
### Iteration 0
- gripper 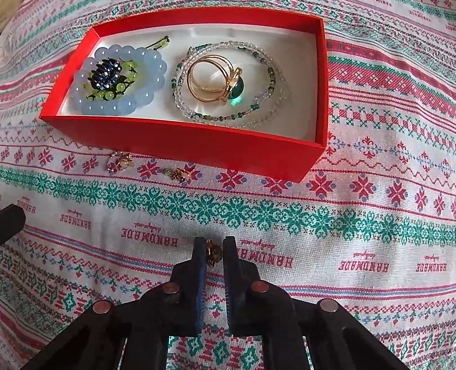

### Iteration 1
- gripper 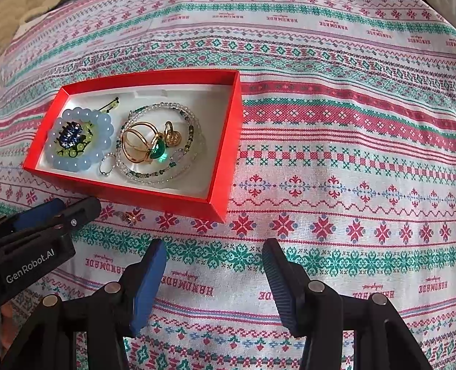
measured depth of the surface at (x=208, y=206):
11.0 cm.
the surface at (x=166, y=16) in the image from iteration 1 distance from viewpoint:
22.9 cm.
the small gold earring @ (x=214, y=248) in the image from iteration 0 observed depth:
12.4 cm.
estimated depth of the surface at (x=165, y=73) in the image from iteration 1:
14.1 cm.
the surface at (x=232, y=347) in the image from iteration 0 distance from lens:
10.6 cm.
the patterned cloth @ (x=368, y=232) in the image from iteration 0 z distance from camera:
11.5 cm.
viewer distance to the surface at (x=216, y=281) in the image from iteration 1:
13.4 cm.
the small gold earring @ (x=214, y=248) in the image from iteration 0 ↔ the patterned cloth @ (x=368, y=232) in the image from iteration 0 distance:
9.4 cm.
